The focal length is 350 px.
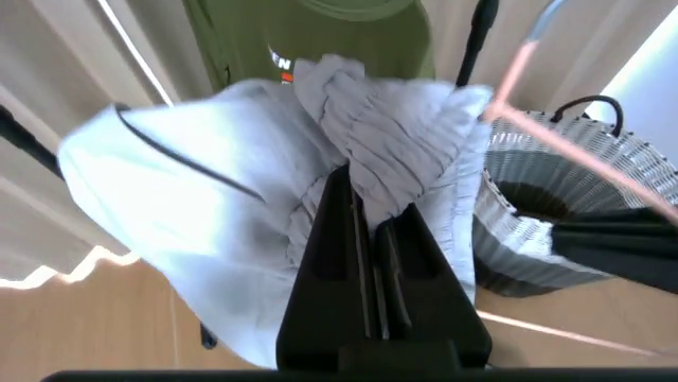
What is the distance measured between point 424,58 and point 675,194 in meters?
0.824

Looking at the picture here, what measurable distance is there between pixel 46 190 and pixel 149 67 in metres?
0.472

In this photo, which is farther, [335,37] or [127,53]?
[127,53]

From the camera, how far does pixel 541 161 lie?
1.008 meters

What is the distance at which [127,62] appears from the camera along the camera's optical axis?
2.033 feet

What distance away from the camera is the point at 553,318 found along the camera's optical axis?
1.067m

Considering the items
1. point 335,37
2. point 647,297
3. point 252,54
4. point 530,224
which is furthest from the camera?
point 647,297

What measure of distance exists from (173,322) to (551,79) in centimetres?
140.7

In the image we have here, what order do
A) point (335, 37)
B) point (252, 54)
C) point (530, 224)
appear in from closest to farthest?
point (335, 37) → point (252, 54) → point (530, 224)

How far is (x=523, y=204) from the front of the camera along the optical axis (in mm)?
1119

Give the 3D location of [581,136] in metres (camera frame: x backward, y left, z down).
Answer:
(-0.869, -0.624, -0.141)

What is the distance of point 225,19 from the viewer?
0.527 meters

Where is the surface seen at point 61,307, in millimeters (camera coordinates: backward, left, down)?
(-1187, 948, 400)

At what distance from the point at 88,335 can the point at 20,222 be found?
45.6 cm

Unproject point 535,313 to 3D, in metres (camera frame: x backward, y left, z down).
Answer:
(-1.078, -0.630, 0.383)

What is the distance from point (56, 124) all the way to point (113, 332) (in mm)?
779

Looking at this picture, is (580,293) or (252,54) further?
(580,293)

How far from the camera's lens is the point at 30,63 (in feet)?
1.941

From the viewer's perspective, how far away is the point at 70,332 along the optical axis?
114.7 centimetres

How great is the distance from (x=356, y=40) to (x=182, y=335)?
1106 mm

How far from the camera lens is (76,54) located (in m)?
0.645

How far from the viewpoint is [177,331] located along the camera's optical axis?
44.61 inches

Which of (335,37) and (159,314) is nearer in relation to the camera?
(335,37)
